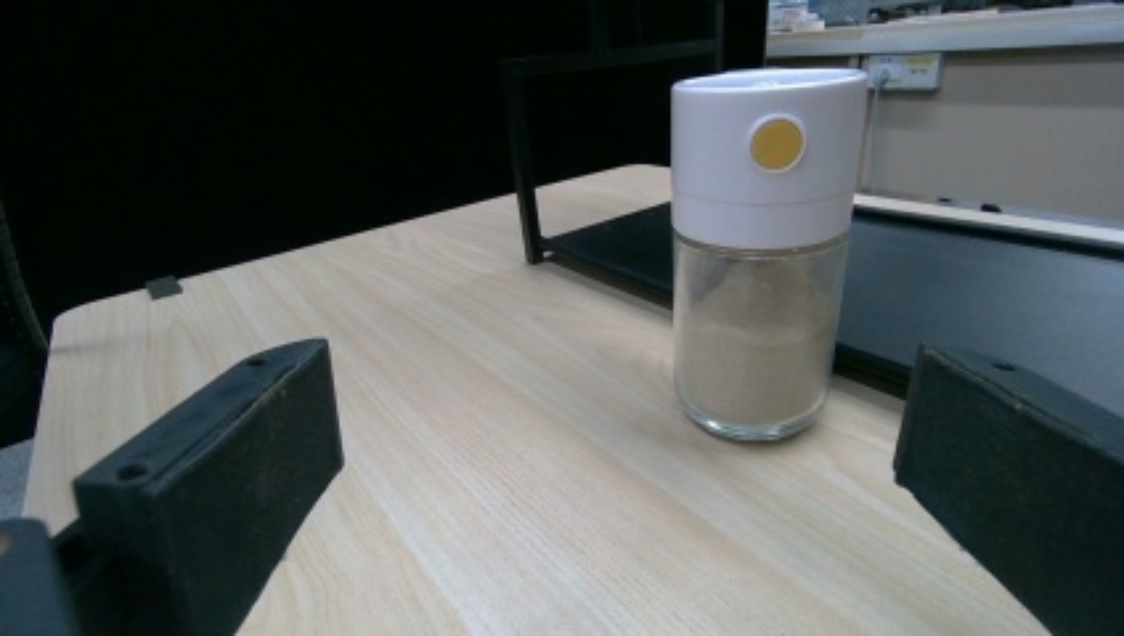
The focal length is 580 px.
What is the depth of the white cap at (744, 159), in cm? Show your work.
Actual size ≈ 5.7 cm
Edges: (672, 159), (857, 159)
Size in pixels = 857 - 672 = 185 px
Depth = focal length × actual size / size in pixels = 580 × 5.7 / 185 = 17.9 cm
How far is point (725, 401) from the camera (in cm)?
21.3
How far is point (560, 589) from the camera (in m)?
0.167
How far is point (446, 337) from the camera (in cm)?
32.3
